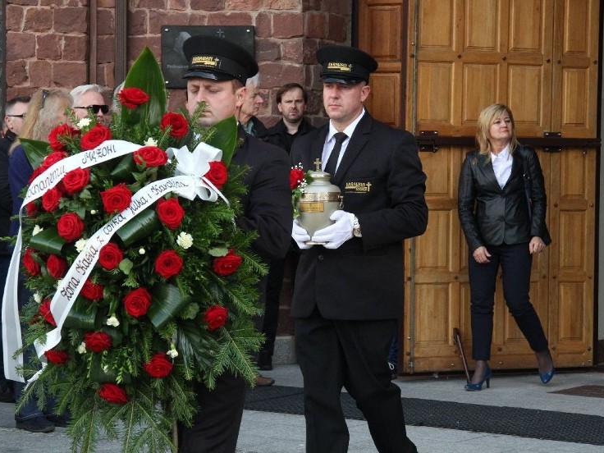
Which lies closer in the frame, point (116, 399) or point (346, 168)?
point (116, 399)

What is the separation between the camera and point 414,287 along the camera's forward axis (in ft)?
30.8

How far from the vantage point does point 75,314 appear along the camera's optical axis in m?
3.92

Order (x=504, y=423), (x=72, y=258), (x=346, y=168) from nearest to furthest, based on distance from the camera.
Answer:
(x=72, y=258), (x=346, y=168), (x=504, y=423)

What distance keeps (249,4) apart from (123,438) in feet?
21.8

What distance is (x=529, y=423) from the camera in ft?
24.9

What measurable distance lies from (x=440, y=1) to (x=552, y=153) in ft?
4.94

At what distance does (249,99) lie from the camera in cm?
571

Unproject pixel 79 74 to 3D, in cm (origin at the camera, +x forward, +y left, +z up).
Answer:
(1027, 185, 126)

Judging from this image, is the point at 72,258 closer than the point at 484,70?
Yes

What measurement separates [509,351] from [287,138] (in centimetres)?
241

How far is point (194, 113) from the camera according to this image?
423 centimetres

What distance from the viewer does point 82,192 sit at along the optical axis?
394cm

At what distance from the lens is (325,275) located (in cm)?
578

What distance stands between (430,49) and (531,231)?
1.57m

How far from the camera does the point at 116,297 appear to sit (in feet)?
12.9

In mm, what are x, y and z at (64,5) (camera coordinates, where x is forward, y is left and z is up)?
(10258, 1967, 1831)

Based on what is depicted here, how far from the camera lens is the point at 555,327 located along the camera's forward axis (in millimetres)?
9797

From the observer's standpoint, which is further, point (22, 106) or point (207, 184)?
point (22, 106)

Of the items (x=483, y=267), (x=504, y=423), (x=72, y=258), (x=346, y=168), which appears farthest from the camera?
(x=483, y=267)

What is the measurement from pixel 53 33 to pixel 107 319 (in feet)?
22.3

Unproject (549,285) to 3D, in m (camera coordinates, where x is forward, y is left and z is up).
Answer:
(9.77, -1.95, -0.46)

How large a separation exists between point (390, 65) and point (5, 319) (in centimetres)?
481
